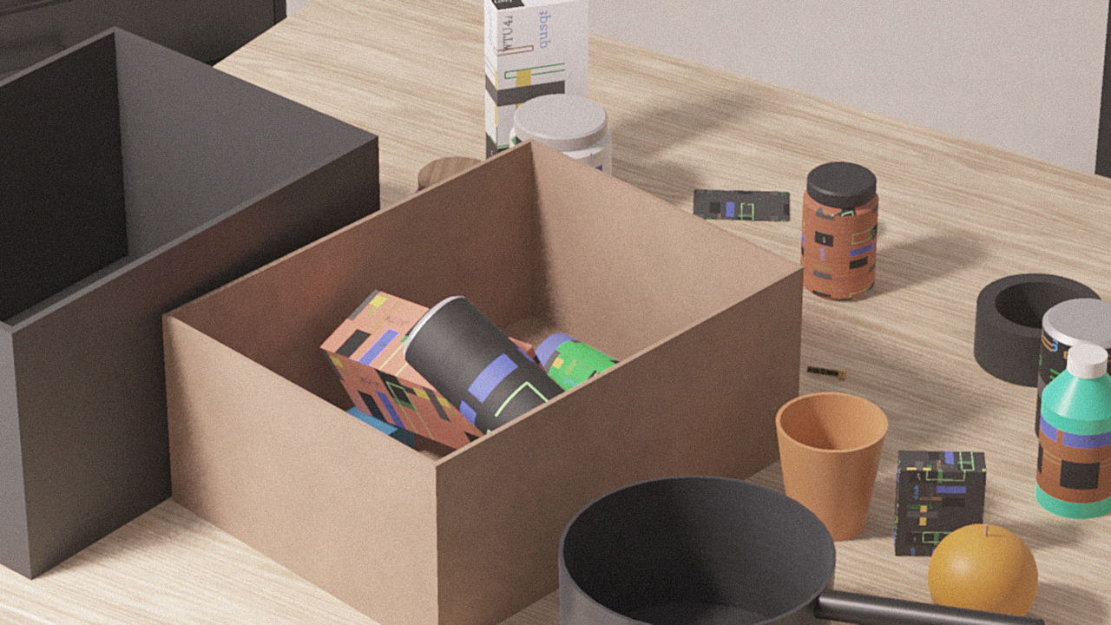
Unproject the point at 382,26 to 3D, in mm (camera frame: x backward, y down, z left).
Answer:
(-3808, -276, 167)

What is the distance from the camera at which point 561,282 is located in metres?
3.293

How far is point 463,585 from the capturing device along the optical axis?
2.909 metres

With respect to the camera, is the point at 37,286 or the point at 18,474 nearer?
the point at 18,474

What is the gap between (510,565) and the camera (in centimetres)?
294.2

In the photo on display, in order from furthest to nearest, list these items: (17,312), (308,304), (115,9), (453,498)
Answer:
(115,9), (17,312), (308,304), (453,498)

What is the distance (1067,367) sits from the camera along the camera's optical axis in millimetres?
3112

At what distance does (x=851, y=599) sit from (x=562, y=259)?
1.948 ft

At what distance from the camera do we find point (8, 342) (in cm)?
289.9

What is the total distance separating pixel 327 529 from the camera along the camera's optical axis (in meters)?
2.961

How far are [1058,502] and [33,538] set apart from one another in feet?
2.602

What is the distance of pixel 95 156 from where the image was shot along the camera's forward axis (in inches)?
131.77

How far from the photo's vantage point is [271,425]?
2963 mm

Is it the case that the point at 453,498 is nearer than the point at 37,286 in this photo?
Yes

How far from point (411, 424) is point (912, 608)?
0.515 meters

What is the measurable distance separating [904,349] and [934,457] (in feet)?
0.979

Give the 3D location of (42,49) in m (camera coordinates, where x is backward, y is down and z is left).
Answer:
(-3.993, -0.267, 0.519)
